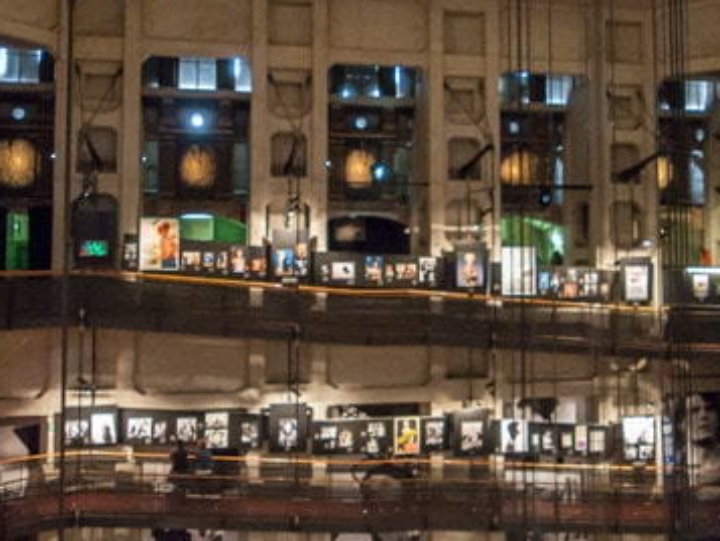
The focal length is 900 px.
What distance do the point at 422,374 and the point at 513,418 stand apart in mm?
2044

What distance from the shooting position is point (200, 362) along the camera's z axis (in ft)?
54.5

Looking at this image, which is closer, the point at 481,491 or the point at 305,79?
the point at 481,491

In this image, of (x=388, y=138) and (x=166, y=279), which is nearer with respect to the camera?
(x=166, y=279)

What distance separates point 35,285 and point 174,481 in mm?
3792

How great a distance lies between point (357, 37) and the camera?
17673 mm

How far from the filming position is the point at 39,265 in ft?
62.3

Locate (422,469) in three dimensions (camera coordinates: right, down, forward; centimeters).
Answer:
(106, 331, 1545)

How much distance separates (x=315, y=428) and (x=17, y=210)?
26.9ft

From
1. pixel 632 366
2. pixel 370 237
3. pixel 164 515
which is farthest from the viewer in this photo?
pixel 370 237

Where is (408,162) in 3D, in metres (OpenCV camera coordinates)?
(1.09, -2.45, 20.12)

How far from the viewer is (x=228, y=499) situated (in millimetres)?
14119

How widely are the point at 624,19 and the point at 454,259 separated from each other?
6.51m

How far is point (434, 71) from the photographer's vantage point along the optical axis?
1767cm

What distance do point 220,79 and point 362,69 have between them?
3.17m

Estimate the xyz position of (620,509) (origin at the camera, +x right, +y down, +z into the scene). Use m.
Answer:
(3.87, 3.52, 13.66)

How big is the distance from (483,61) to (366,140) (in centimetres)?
331

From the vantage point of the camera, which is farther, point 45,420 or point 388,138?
point 388,138

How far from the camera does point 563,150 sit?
19.7 m

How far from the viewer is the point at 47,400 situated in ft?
52.9

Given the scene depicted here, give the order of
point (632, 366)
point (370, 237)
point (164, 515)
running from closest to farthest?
point (164, 515) → point (632, 366) → point (370, 237)

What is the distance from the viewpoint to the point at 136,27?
1659cm

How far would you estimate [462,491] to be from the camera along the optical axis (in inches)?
561
